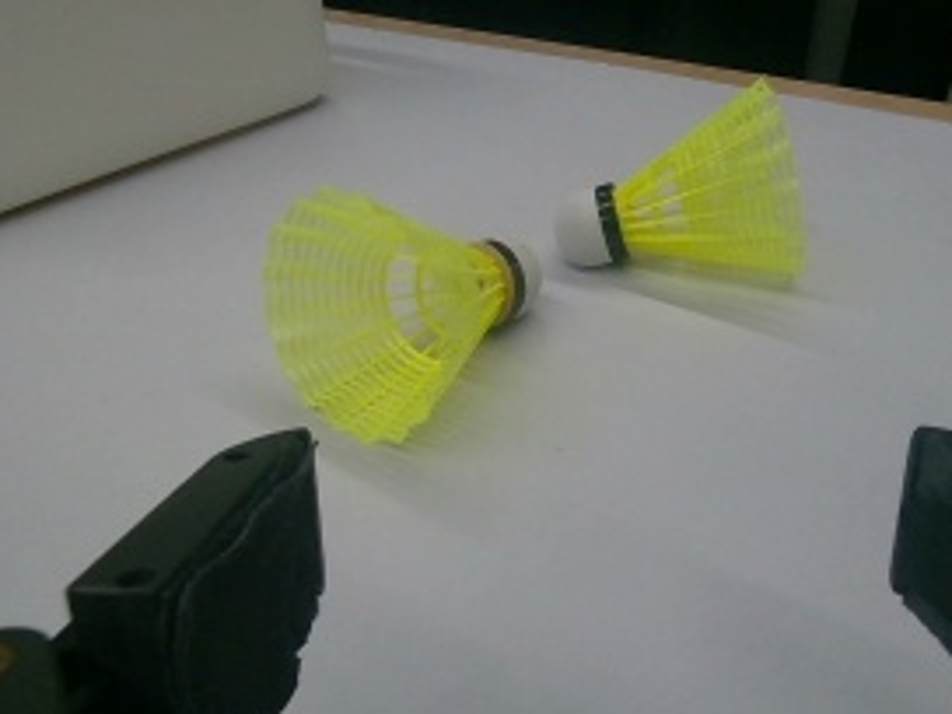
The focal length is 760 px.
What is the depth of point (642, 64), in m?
0.500
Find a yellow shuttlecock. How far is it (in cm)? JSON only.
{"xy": [344, 320], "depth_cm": 21.9}
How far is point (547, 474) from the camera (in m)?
0.192
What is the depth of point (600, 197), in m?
0.260
